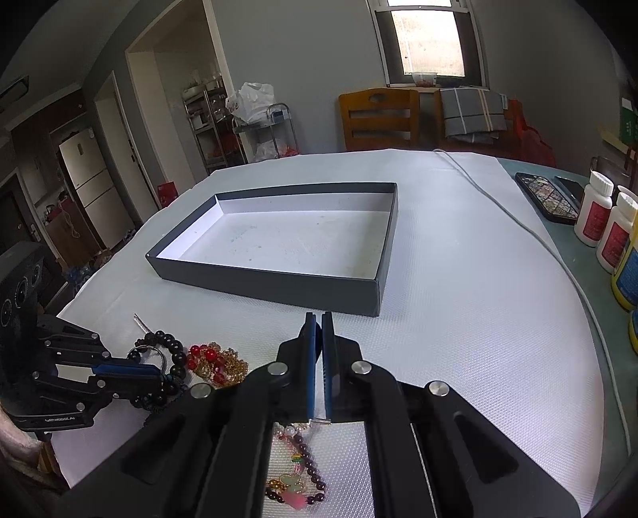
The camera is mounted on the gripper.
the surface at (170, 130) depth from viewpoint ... 189.4 centimeters
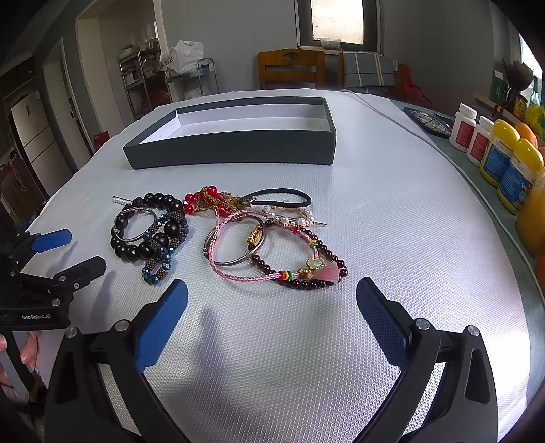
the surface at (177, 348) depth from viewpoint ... 10.4 centimeters
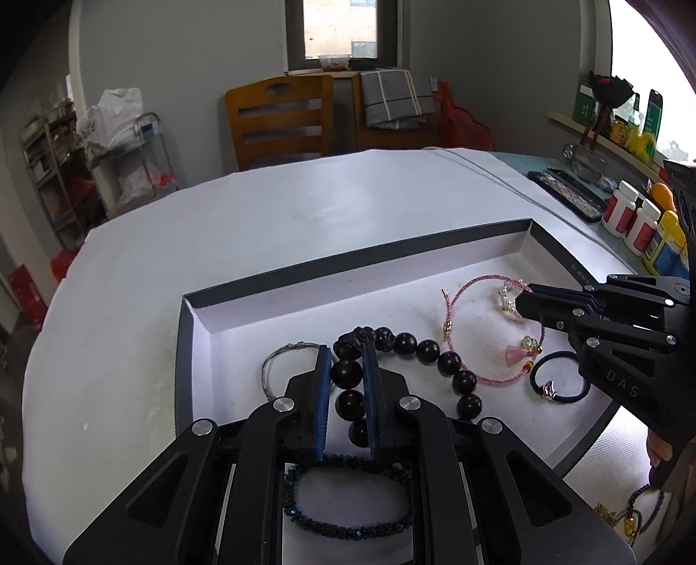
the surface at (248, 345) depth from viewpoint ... 16.5 centimeters
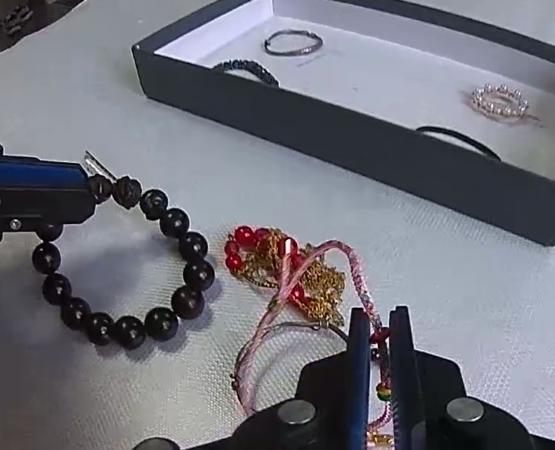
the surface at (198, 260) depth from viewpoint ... 20.5 centimeters
